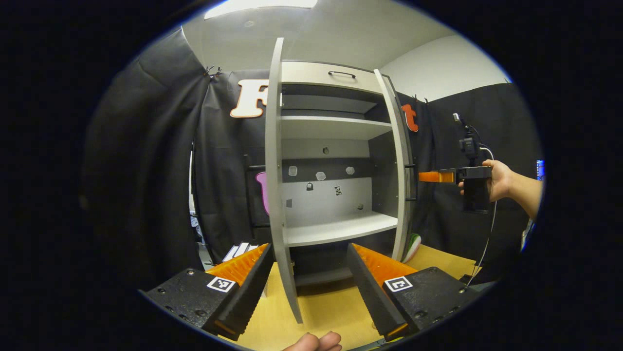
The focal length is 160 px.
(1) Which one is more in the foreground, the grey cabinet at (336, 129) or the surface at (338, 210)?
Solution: grey cabinet at (336, 129)
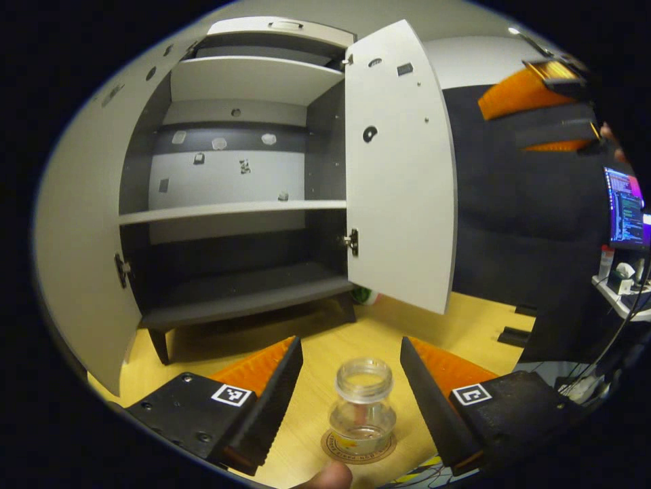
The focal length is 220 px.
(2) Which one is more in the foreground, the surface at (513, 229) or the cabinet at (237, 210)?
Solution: cabinet at (237, 210)
